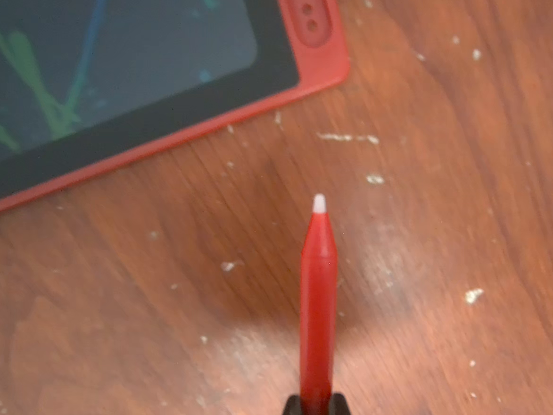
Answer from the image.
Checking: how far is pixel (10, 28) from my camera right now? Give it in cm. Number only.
10.0
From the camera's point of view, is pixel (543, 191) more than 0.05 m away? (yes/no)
yes
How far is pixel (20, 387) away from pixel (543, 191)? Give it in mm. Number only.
199
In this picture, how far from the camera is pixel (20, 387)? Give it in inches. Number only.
5.0
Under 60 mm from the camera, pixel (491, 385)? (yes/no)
no
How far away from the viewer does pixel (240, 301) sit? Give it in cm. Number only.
11.4
